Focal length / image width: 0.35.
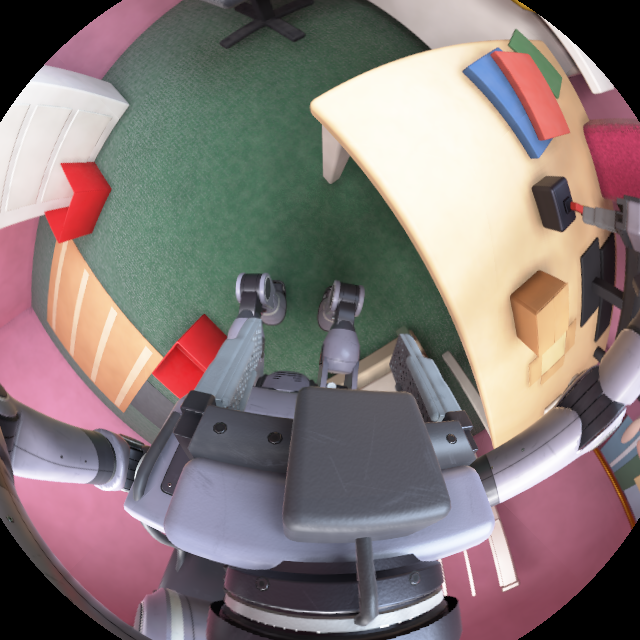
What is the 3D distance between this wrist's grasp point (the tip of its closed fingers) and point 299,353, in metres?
1.216

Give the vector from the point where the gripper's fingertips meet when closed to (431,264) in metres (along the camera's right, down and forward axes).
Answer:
(0.188, -0.113, 0.198)

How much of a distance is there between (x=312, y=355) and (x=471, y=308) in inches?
41.72

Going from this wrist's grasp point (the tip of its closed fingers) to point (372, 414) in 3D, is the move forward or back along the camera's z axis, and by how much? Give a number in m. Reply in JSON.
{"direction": "back", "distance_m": 0.110}

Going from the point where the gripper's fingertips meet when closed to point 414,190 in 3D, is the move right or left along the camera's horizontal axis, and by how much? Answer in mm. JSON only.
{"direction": "right", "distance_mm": 142}

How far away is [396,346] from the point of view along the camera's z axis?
15.3 centimetres

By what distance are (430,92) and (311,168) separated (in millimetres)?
786

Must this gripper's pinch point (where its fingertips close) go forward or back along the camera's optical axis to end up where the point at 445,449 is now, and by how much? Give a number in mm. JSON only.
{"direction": "back", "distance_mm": 97}

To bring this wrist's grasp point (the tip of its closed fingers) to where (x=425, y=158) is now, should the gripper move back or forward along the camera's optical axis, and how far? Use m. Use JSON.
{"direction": "forward", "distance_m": 0.111}

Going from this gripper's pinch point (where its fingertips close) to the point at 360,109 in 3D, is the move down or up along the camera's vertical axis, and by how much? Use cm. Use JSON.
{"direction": "up", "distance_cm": 33.8}

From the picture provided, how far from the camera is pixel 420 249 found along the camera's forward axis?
13.80 inches

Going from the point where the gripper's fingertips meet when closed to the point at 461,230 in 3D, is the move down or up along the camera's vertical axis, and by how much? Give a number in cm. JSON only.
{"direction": "up", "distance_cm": 17.1}

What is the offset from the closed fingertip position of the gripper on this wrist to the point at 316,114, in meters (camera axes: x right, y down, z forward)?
(-0.012, -0.339, 0.095)

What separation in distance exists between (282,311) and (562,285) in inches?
40.26

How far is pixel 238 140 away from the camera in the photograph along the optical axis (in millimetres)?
806

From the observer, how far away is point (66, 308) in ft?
3.987

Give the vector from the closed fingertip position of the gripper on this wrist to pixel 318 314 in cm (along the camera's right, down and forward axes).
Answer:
(-1.4, -4.3, 93.2)

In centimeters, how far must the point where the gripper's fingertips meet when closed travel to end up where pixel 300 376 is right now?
49.8

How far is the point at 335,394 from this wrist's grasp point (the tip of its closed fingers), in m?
0.105

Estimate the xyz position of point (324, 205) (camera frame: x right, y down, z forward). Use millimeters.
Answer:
(21, -536, 970)
